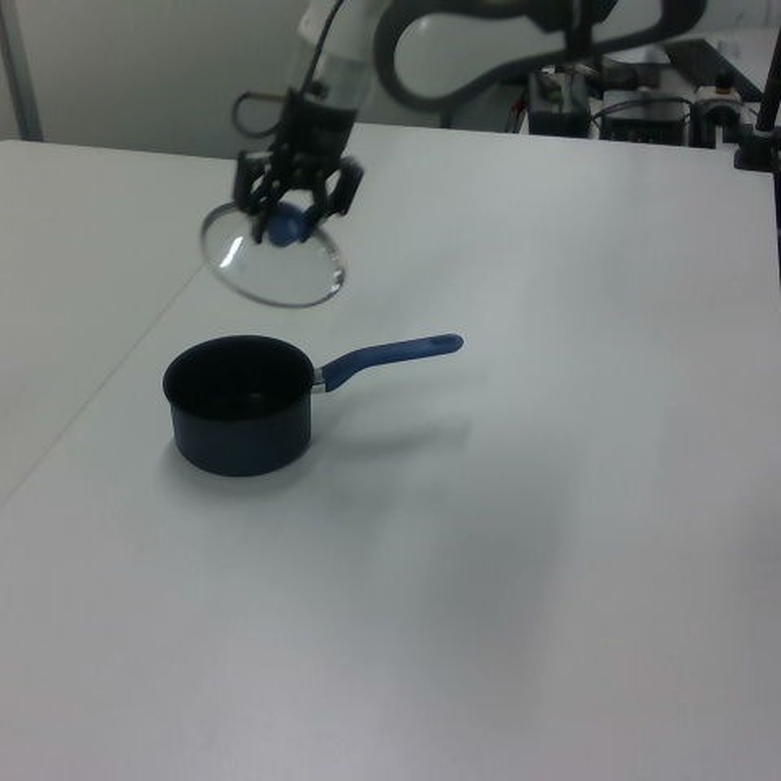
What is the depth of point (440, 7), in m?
0.797
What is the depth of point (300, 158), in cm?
101.1
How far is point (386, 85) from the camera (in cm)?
85.3
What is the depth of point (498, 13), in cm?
79.1
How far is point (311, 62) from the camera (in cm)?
92.6
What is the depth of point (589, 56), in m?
0.800
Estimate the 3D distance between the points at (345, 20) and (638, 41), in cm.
25.4
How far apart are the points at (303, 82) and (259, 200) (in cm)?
14.3
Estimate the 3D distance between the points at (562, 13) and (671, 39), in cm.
9.5
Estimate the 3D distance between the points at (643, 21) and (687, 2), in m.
0.034
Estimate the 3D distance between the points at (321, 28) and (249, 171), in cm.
15.7
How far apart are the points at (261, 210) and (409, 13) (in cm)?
28.6
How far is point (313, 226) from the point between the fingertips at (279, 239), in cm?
4.0
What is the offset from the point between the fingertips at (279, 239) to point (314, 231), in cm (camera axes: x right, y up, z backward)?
3.9, 0.9, -0.1
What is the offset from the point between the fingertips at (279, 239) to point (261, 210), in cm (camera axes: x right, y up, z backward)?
-2.0, 2.3, 5.2
